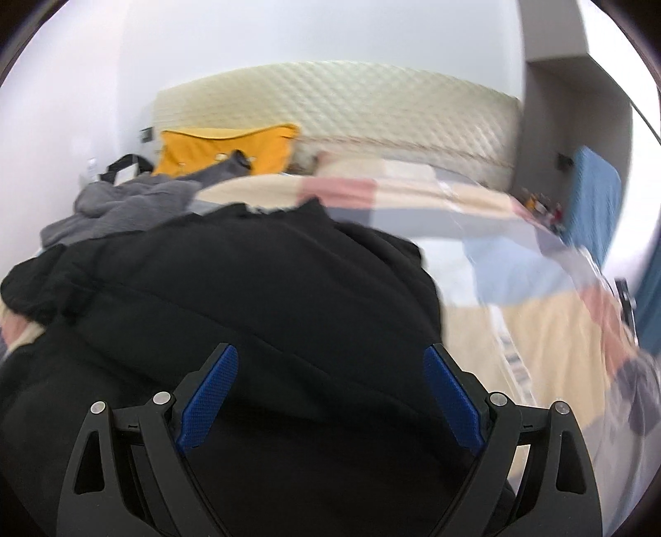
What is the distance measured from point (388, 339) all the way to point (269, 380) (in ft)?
0.242

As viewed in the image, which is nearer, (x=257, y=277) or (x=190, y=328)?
(x=190, y=328)

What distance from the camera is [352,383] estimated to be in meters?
0.129

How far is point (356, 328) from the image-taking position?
0.491ft

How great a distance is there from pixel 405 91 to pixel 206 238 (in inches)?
38.54

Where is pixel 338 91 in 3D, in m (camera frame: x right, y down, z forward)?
(0.042, -0.718, 0.801)

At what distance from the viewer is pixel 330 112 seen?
845 millimetres

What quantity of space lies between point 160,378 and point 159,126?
132.4 cm

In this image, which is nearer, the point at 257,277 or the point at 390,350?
the point at 390,350

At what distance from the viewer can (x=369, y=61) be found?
76.3 centimetres

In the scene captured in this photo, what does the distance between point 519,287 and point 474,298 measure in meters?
0.112

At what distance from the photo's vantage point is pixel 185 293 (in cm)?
15.7

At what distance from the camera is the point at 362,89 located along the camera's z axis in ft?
2.577

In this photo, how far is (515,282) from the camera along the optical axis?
0.345 metres

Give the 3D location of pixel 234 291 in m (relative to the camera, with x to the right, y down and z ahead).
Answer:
(-0.061, 0.010, 0.159)

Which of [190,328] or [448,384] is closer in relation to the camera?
[448,384]

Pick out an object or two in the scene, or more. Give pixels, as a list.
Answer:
- patchwork quilt (545, 330)

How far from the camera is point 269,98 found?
0.829m
